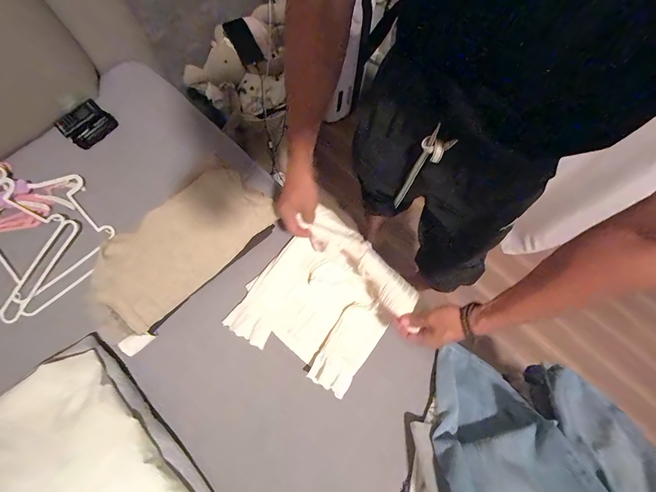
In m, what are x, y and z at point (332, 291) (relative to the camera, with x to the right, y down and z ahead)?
(0.011, 0.103, 0.697)

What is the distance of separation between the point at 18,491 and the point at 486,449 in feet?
2.46

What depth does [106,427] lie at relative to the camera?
0.52 meters

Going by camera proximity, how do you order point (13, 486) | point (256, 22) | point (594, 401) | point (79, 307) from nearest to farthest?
point (13, 486) → point (594, 401) → point (79, 307) → point (256, 22)

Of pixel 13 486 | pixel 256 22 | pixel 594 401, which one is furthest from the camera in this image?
pixel 256 22

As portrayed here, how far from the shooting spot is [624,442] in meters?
0.54

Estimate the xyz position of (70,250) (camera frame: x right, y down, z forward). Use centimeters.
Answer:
(-56.9, 1.1, 67.8)

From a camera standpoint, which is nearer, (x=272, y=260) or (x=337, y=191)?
(x=272, y=260)

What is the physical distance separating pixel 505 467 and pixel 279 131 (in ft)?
3.63

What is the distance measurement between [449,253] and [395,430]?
0.42 meters

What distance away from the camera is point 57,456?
0.49 m

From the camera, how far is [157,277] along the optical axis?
59.5cm

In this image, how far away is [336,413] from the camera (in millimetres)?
760

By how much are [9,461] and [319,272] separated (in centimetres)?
59.2

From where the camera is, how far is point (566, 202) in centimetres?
107.9

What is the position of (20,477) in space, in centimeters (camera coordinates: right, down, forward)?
(-47.9, 36.1, 47.5)

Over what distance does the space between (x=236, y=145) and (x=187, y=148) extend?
27.9 cm

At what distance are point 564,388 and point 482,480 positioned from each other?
31.0 cm

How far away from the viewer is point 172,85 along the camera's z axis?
1.08m

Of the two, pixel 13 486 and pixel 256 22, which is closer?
pixel 13 486

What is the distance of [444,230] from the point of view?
0.70 m

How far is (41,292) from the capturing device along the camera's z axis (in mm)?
662

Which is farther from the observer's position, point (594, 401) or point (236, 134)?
point (236, 134)
